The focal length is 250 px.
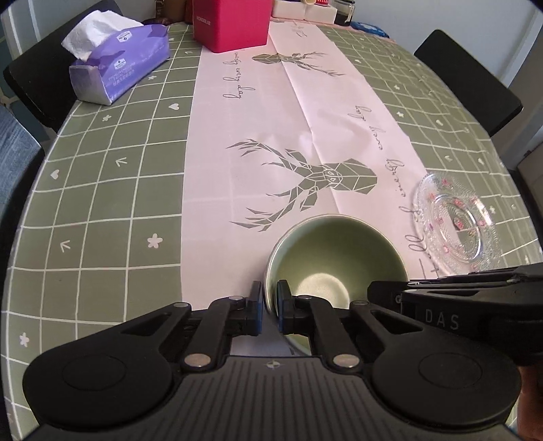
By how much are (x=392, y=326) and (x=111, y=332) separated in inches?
3.79

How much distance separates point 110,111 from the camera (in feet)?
0.914

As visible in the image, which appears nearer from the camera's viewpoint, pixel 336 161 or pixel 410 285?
pixel 410 285

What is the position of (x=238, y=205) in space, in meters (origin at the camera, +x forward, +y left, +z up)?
(0.229, 0.031, 0.020)

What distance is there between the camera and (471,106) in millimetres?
435

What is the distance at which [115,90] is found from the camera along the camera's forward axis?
27.8cm

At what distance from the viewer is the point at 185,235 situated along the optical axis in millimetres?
209

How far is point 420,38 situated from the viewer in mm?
658

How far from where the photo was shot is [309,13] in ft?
1.760

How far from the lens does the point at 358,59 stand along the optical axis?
1.453 feet

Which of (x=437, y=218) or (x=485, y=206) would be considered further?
(x=485, y=206)

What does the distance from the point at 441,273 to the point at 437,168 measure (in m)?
0.165

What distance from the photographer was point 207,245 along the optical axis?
207mm

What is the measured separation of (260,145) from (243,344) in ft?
0.655

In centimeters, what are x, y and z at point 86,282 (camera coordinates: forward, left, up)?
(17.4, 16.3, -4.9)

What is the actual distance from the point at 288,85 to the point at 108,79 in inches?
10.53

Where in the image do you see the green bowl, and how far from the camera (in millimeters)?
[334, 261], 188 millimeters
